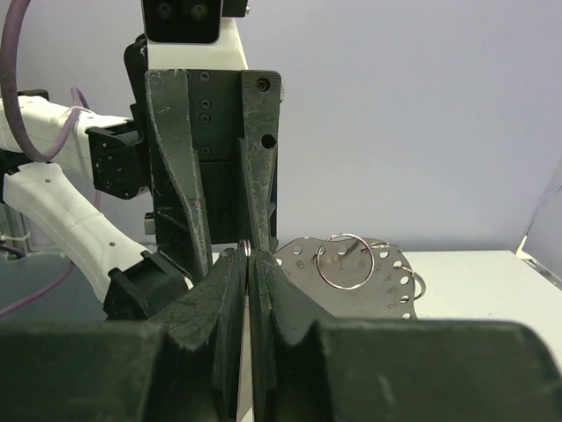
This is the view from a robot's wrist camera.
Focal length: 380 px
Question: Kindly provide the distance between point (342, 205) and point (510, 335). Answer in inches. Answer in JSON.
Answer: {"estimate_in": 28.9}

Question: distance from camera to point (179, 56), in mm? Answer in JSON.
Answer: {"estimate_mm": 210}

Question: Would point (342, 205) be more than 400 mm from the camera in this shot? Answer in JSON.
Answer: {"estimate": true}

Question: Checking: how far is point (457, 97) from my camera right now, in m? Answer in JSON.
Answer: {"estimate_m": 0.702}

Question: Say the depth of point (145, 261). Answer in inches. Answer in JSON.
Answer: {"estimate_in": 16.9}

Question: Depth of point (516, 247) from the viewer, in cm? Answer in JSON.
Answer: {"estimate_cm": 89.7}

